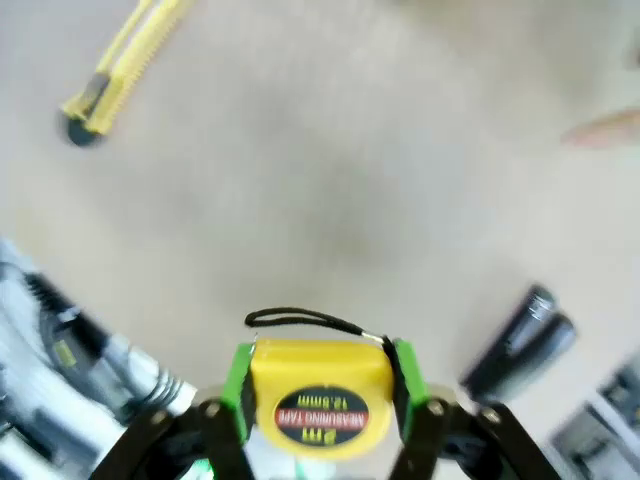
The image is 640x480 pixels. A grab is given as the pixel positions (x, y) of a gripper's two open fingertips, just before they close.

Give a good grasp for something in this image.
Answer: [[345, 348], [369, 300]]

